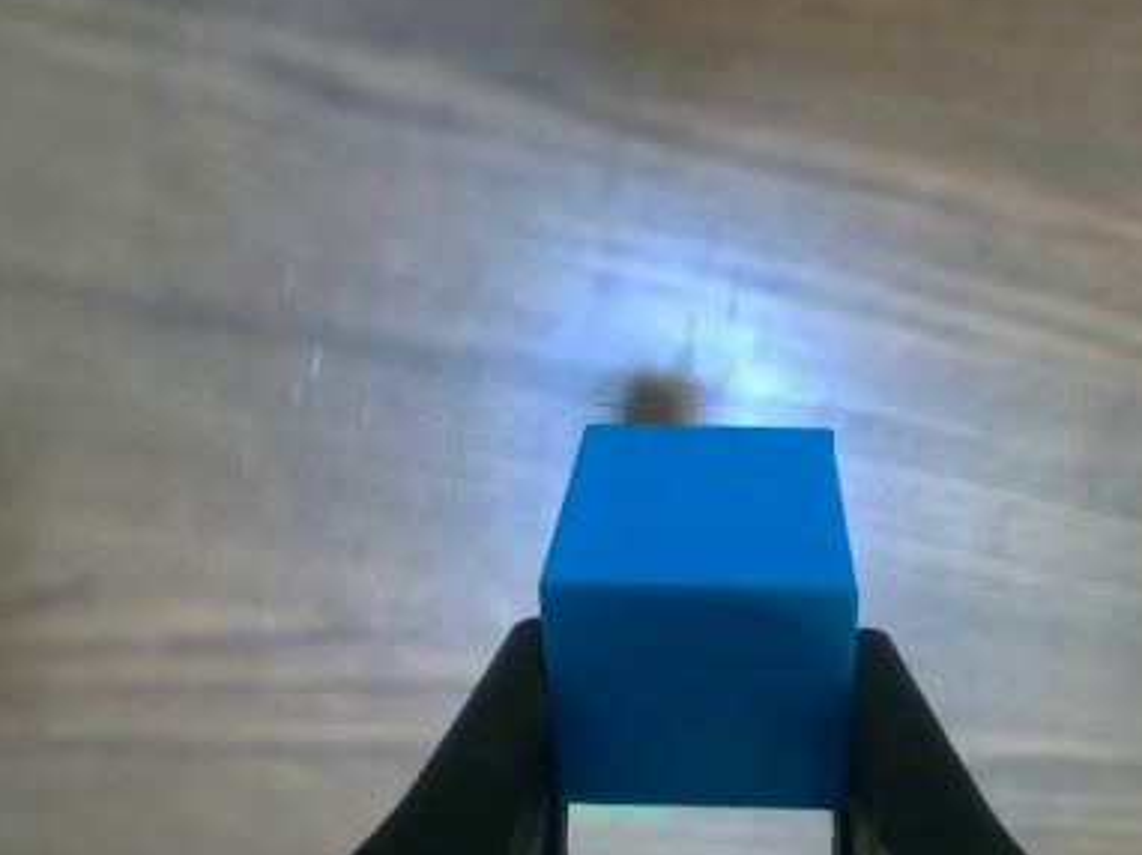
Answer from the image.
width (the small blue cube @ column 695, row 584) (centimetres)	2.5
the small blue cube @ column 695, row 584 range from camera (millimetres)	78
